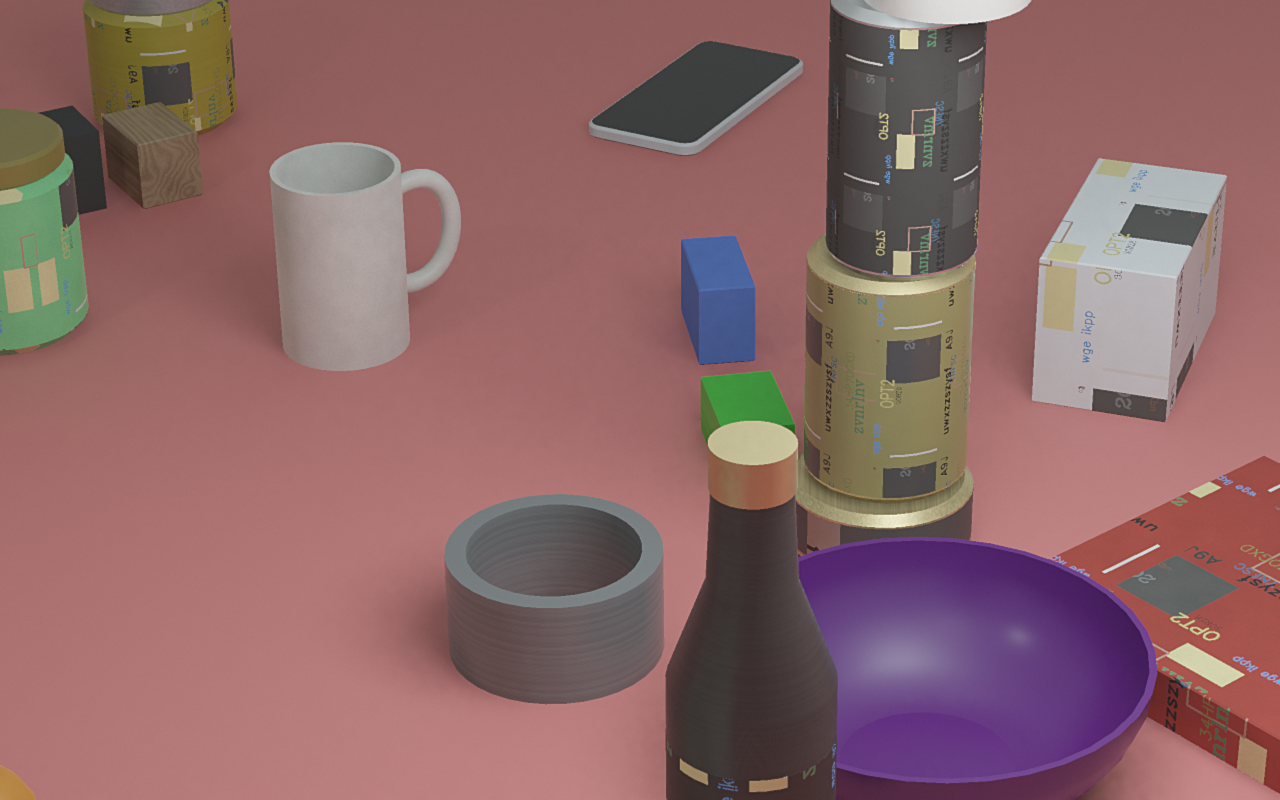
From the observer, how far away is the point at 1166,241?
1500 millimetres

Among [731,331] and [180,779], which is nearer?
[180,779]

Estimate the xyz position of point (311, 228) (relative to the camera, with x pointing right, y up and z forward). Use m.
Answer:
(-0.164, 0.085, 1.526)

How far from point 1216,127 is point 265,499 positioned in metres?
0.672

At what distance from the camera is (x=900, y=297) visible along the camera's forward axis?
1.316 metres

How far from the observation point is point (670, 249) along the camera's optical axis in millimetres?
1683

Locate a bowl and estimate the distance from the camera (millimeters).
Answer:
(975, 670), 1292 millimeters

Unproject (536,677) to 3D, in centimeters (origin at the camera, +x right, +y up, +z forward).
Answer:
(-4.4, -11.7, 129.0)

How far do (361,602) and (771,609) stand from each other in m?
0.376

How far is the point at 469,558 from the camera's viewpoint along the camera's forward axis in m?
1.326

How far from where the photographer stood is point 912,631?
4.271ft

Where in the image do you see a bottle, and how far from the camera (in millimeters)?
(751,641), 1034 millimeters

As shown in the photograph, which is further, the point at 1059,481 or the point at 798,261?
the point at 798,261

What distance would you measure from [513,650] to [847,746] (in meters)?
0.146

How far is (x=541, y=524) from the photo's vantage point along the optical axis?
1351mm

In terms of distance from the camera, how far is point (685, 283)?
5.217ft

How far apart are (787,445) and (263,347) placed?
2.034 ft

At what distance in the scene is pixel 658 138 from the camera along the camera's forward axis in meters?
1.796
